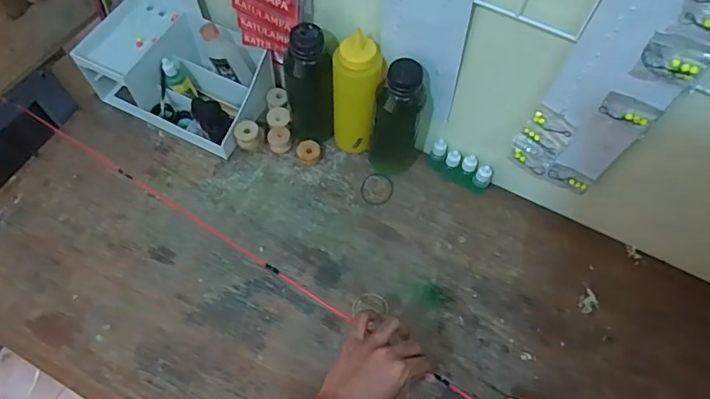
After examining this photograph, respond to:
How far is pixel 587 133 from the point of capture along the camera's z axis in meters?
0.533

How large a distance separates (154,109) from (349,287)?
0.391 meters

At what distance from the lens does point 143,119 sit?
0.761 m

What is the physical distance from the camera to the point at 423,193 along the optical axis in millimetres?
713

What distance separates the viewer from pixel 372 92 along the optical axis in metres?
0.618

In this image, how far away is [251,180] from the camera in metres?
0.712

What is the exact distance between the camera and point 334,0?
0.592m

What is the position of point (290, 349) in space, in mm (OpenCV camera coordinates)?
(-78, 181, 607)

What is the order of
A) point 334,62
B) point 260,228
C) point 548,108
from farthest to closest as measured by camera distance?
point 260,228, point 334,62, point 548,108

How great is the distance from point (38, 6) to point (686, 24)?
0.797 meters

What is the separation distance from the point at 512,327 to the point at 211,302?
379 mm

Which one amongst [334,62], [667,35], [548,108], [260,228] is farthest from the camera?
[260,228]

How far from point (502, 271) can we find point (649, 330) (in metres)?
0.189

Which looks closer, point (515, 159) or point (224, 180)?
point (515, 159)

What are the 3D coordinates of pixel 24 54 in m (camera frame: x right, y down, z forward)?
(-0.456, -0.200, 0.695)

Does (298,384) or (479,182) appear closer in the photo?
(298,384)

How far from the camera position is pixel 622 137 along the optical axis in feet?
1.685

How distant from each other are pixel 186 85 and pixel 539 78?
487mm

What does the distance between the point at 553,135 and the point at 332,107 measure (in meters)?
0.285

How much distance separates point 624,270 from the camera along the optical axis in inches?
26.21

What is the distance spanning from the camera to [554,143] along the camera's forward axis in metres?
0.566

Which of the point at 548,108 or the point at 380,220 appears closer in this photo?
the point at 548,108

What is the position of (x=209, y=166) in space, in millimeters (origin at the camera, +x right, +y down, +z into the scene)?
(-207, -47, 719)
